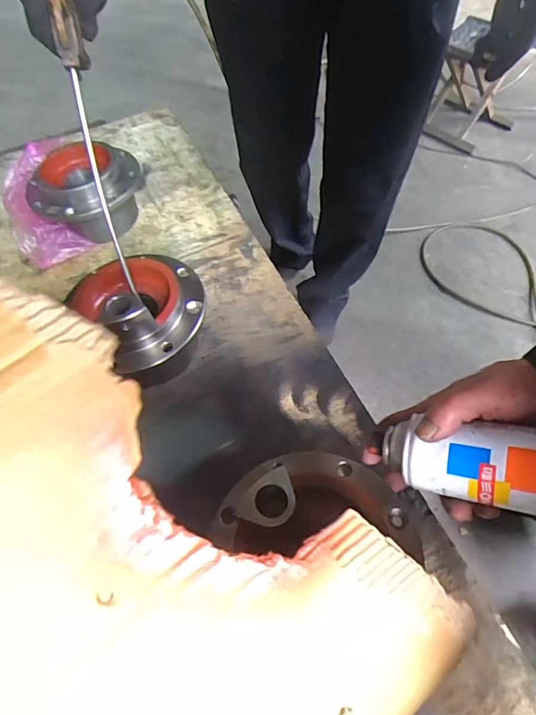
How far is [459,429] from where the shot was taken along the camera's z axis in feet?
1.014

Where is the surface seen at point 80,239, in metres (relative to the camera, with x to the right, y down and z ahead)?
(-0.310, -0.196, 0.719)

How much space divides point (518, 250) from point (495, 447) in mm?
1251

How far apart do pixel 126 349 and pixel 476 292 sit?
1083 mm

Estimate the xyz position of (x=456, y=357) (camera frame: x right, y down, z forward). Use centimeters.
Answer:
(48.9, 0.1, 111.9)

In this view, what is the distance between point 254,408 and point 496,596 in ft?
2.097

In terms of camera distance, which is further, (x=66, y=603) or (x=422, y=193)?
(x=422, y=193)

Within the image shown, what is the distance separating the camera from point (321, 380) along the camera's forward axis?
54.4cm

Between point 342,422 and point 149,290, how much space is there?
11.57 inches

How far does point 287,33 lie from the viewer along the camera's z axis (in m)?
0.758

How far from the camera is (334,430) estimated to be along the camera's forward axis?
50.6 cm

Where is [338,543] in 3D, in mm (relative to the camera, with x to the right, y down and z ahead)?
(37, 97, 225)

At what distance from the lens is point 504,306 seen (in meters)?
1.206

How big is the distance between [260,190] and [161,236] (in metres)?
0.397

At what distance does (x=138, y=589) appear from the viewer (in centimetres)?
20.1

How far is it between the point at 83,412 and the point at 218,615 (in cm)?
12.0

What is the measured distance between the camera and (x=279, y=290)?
633 mm

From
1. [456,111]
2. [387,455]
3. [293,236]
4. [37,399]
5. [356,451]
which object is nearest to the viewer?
[37,399]

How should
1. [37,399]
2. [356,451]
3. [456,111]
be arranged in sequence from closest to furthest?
1. [37,399]
2. [356,451]
3. [456,111]

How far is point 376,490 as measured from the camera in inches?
15.25

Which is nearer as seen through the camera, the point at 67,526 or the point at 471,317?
the point at 67,526

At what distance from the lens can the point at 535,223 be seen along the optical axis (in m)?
1.369

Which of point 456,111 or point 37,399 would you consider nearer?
point 37,399
